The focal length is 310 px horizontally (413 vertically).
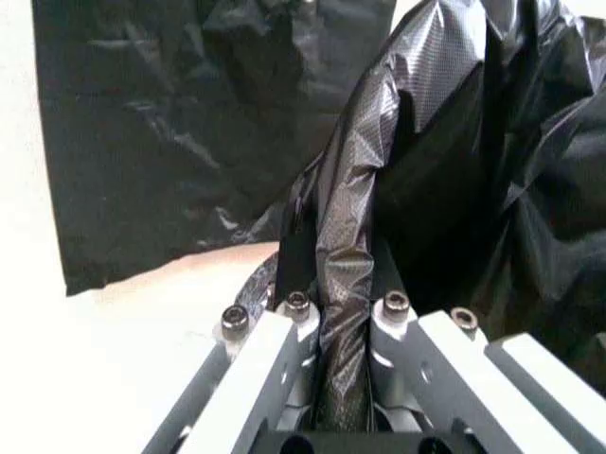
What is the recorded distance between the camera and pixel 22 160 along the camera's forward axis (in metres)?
0.249

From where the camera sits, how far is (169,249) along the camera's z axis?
0.304 metres

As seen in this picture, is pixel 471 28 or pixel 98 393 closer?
pixel 471 28

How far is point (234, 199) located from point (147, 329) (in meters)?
0.158

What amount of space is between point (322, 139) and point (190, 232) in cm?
16.3

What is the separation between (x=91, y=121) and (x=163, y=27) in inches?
3.02

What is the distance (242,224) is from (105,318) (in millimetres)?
166

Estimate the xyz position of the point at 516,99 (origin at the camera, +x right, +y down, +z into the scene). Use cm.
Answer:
(9.7, -4.4, 13.7)

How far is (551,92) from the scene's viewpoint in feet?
0.451

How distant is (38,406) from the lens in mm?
327

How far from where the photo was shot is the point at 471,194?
0.143 metres

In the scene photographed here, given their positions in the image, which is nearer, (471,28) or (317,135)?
(471,28)

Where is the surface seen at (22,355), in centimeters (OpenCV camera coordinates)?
(-27.7, 9.3, 30.1)

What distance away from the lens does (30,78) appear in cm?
23.5

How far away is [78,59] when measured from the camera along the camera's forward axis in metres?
0.205

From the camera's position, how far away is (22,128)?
0.242 metres

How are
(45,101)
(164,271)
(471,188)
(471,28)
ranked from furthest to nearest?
(164,271) > (45,101) > (471,188) > (471,28)
